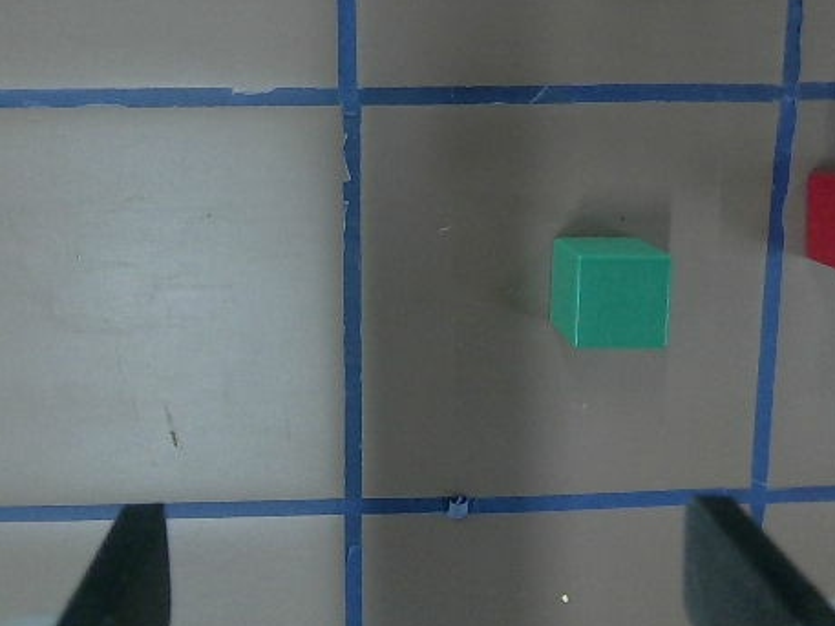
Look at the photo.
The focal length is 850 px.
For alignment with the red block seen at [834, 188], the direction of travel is right.
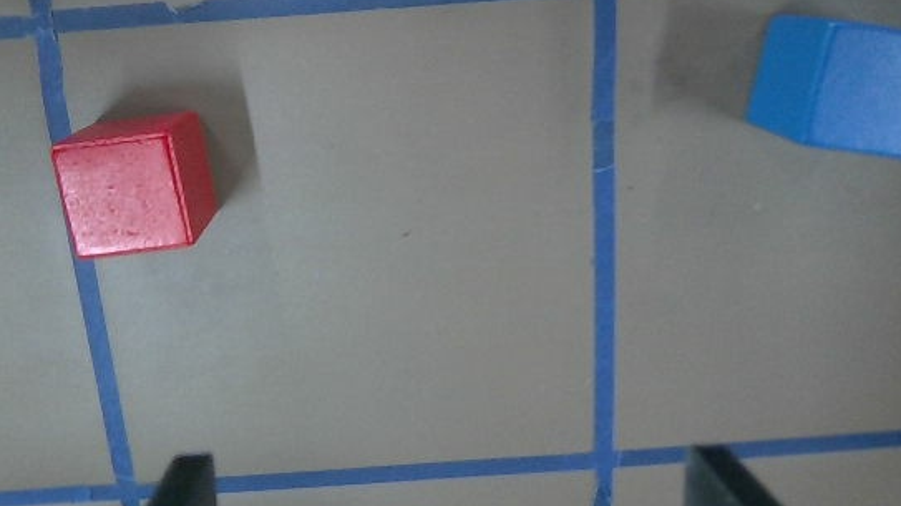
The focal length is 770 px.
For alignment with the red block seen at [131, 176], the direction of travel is left.
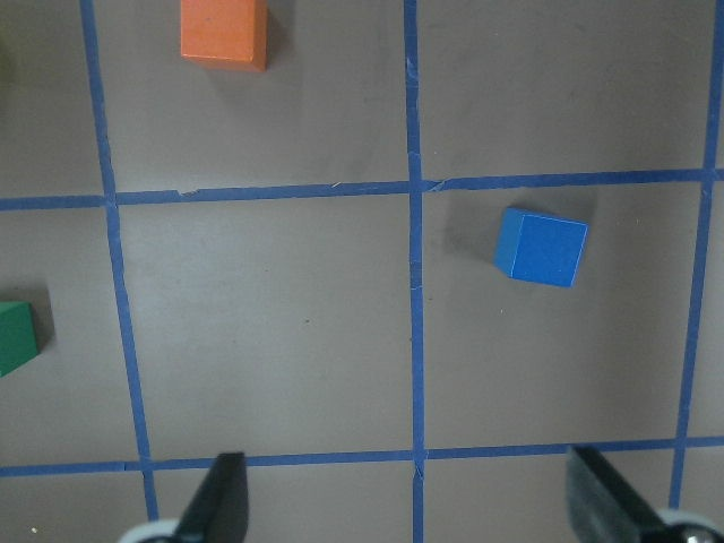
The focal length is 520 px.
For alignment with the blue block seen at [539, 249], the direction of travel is right.
